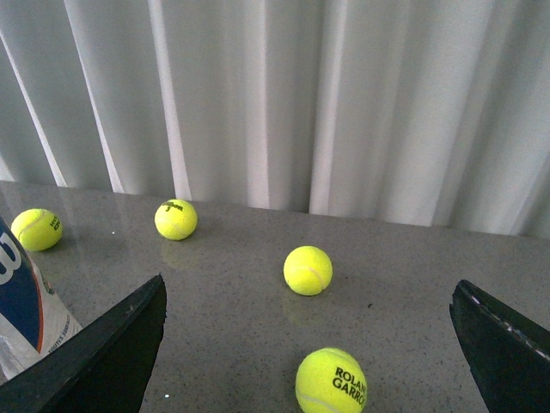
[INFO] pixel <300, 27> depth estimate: 517 mm
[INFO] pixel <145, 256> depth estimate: 549 mm
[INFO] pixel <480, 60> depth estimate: 508 mm
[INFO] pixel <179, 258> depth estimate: 547 mm
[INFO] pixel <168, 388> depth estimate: 359 mm
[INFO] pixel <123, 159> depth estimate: 682 mm
